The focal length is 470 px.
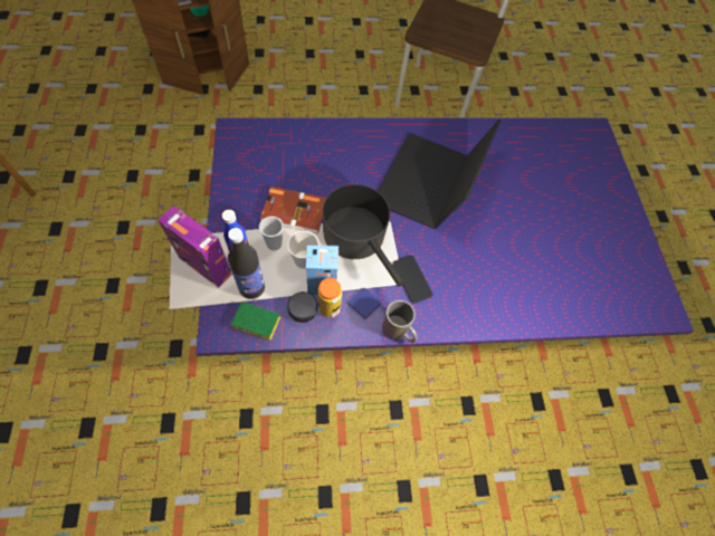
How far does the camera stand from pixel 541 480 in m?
1.913

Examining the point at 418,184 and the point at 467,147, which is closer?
the point at 418,184

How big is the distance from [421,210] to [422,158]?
0.716ft

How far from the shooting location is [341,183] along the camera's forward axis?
157.2cm

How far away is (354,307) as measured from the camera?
1.363m

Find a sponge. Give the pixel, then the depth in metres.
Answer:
(256, 321), 1.308 metres

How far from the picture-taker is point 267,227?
4.602 feet

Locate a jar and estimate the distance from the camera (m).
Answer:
(330, 297), 1.232 m

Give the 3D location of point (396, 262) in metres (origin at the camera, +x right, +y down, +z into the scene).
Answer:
(0.117, -0.015, 1.439)

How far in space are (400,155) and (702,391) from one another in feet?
5.781

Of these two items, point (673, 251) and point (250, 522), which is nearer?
point (250, 522)

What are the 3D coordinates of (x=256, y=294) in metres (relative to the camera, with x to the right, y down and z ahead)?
(-0.286, 0.074, 1.342)

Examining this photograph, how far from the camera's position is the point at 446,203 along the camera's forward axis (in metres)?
1.530

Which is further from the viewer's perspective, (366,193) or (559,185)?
(559,185)

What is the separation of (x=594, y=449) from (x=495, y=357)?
53.6 cm

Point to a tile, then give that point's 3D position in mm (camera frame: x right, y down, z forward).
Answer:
(364, 303), at (21, 102, 1372)

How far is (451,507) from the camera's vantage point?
1.846 metres

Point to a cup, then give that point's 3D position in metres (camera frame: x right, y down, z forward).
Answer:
(272, 229), at (-0.256, -0.116, 1.420)

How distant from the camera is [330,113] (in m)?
2.735

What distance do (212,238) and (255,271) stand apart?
0.446 ft

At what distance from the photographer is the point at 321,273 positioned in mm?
1254
